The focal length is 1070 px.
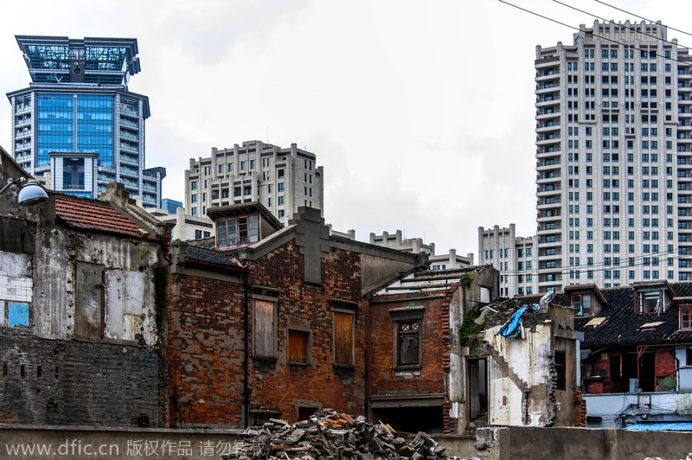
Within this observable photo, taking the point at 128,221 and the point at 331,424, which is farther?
the point at 128,221

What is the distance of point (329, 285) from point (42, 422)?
43.6 feet

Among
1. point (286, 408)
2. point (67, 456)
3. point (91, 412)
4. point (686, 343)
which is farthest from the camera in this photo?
point (686, 343)

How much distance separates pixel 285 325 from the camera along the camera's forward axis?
37.2 meters

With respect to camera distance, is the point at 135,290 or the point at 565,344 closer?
the point at 135,290

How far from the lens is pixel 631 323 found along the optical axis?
174 ft

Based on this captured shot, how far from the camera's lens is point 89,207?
34000mm

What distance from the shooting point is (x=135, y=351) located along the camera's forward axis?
105 feet

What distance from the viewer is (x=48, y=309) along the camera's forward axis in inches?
1180

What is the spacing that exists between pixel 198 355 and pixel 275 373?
11.7 ft

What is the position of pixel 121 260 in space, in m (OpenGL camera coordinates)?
(-6.77, -0.93, -32.28)

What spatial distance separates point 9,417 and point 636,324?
3376 centimetres

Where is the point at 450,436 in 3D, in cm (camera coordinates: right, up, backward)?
(269, -533, -2764)

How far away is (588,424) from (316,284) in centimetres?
2049

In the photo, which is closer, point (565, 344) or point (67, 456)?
point (67, 456)

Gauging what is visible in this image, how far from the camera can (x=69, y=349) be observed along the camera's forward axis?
1197 inches

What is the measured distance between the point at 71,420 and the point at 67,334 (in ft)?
7.97

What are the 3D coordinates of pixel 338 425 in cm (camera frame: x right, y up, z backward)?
(-17, -450, -2459)

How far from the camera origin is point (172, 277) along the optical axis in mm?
33562

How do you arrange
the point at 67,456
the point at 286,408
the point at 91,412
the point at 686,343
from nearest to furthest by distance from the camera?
the point at 67,456 → the point at 91,412 → the point at 286,408 → the point at 686,343

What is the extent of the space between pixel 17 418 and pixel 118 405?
3487mm

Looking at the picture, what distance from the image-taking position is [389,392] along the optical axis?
3997cm

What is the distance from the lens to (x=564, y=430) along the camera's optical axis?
2322 cm
